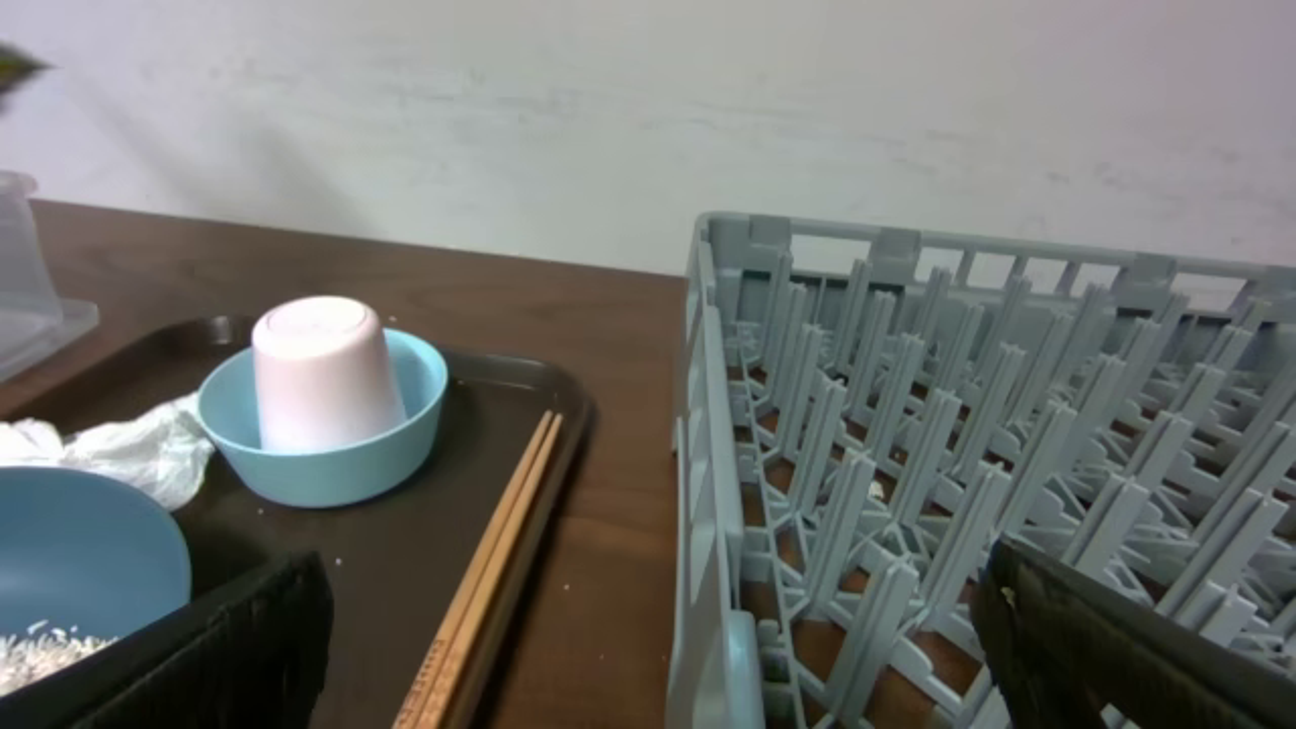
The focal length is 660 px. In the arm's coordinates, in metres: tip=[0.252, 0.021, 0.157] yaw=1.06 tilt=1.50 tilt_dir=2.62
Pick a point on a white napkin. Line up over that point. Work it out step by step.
White napkin: at (150, 452)
Where the gripper would land: below the image
Offset right in the image: about -0.235 m
Offset up in the image: about 0.192 m
Image right, in the arm's axes = (cos(yaw), sin(yaw)) = (cos(1.06), sin(1.06)) = (0.489, 0.872)
Image up, in the arm's axes = (-sin(yaw), cos(yaw)) = (-0.872, 0.489)
Move = offset right * image right + offset up * image up = -0.235 * (0.489, 0.872) + 0.192 * (-0.872, 0.489) = (-0.282, -0.111) m
Goal = tip + move = (0.252, 0.021) + (-0.282, -0.111) = (-0.030, -0.090) m
Distance to move = sqrt((-0.282)^2 + (-0.111)^2) = 0.303 m
Lined up before the move (within 0.02 m)? 0.303 >= 0.02, so no
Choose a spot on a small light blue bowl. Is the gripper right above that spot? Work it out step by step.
Small light blue bowl: at (339, 476)
Where the gripper would land: below the image
Offset right in the image: about -0.136 m
Offset up in the image: about 0.179 m
Image right, in the arm's axes = (cos(yaw), sin(yaw)) = (cos(1.06), sin(1.06)) = (0.489, 0.872)
Image up, in the arm's axes = (-sin(yaw), cos(yaw)) = (-0.872, 0.489)
Move = offset right * image right + offset up * image up = -0.136 * (0.489, 0.872) + 0.179 * (-0.872, 0.489) = (-0.223, -0.031) m
Goal = tip + move = (0.252, 0.021) + (-0.223, -0.031) = (0.029, -0.010) m
Distance to move = sqrt((-0.223)^2 + (-0.031)^2) = 0.225 m
Lined up (within 0.02 m)? 0.225 >= 0.02, so no
